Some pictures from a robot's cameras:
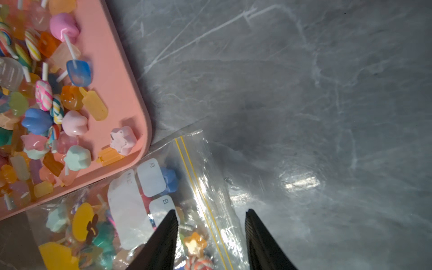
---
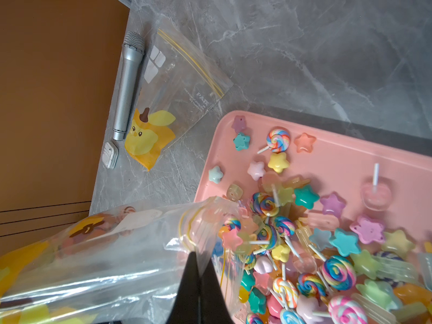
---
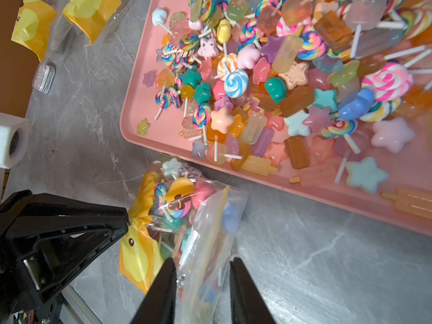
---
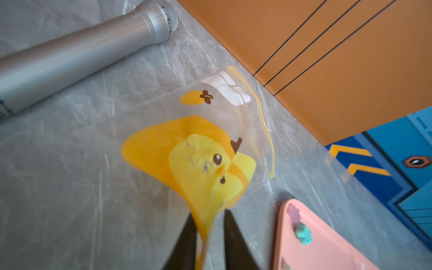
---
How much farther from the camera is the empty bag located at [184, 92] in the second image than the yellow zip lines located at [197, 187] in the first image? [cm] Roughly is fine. 15
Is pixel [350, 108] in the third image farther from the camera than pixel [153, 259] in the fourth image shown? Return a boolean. true
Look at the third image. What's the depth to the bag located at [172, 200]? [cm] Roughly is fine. 19
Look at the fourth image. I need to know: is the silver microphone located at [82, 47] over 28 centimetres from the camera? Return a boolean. false
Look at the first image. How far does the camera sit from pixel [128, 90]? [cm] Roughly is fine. 14
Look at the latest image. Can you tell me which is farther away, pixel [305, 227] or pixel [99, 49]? pixel [305, 227]
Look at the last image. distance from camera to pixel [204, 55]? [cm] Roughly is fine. 28
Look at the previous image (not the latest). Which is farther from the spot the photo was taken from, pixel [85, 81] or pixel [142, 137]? pixel [85, 81]
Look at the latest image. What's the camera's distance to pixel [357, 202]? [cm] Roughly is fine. 35
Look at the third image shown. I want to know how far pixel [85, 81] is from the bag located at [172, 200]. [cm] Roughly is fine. 33
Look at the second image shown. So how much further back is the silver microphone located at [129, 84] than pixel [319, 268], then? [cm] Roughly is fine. 20
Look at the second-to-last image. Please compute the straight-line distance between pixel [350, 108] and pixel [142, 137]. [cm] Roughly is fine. 24
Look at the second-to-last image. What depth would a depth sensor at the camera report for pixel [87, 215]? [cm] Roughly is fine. 18
